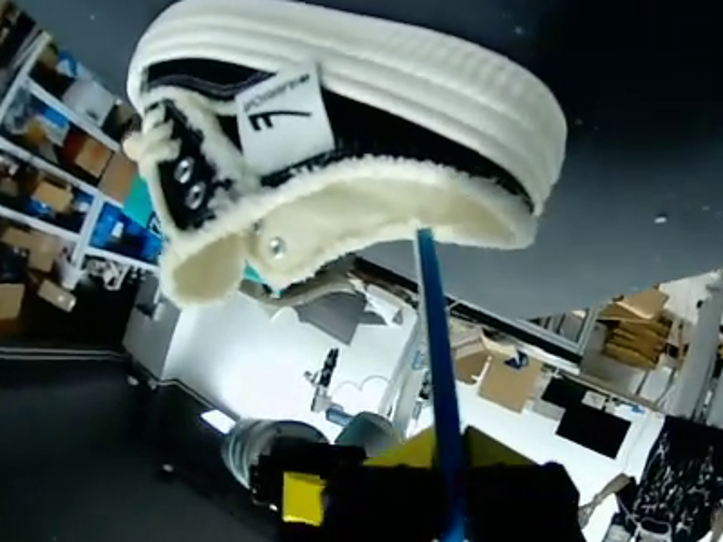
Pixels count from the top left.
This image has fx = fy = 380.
### What's the z-distance of the surface at 279,351 from the camera?
[a] 1.8 m [b] 7.3 m [c] 14.7 m [d] 3.6 m
d

### What's the z-distance of the surface at 684,403 from the camera?
[a] 0.3 m [b] 2.4 m [c] 1.2 m [d] 0.6 m
c

### What's the z-distance of the surface at 532,349 from the camera?
[a] 2.2 m [b] 0.5 m [c] 1.3 m [d] 0.8 m
c

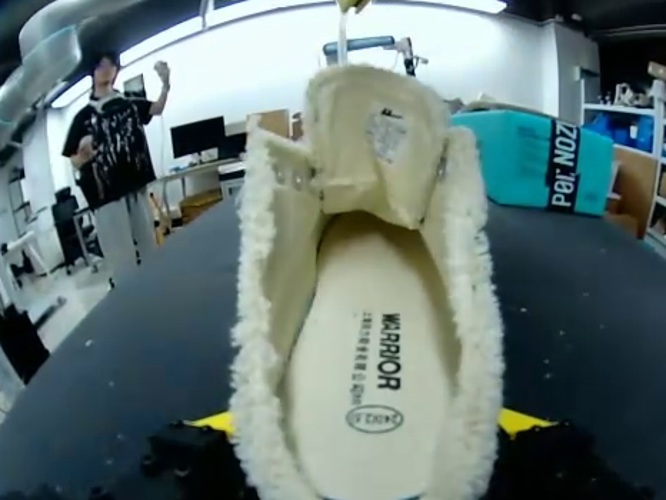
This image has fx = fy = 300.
### What's the z-distance of the insole at 369,359 from the camera?
[a] 0.2 m [b] 0.1 m
b

### What's the z-distance of the surface at 588,125 from the camera?
[a] 1.1 m [b] 0.5 m [c] 0.2 m [d] 2.3 m
d

